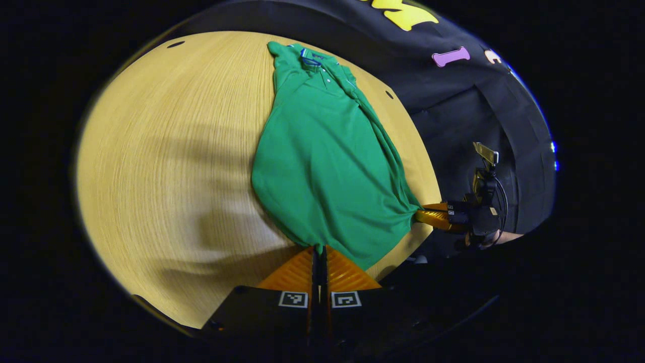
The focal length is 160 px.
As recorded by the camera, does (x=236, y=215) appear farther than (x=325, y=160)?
No

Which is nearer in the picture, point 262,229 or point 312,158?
point 262,229

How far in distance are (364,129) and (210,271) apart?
0.334 meters

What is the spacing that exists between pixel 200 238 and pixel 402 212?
11.66 inches

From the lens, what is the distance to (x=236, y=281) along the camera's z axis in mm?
107

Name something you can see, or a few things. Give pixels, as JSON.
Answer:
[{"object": "table", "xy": [176, 176]}]

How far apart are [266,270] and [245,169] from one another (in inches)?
4.51

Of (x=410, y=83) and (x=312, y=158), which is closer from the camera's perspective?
(x=312, y=158)

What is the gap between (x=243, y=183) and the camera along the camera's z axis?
0.141m

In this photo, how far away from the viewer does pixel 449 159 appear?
0.806 meters

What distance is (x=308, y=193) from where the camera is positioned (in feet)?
0.578

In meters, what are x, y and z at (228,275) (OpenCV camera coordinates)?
(-0.083, 0.091, 0.105)

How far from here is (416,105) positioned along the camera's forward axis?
0.767 metres

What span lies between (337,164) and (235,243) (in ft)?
0.533

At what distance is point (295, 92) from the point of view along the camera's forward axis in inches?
8.25

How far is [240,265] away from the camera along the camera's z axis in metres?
0.116

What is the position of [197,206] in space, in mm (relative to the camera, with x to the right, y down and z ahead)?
(-109, 21, 110)

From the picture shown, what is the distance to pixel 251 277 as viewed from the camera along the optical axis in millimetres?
117
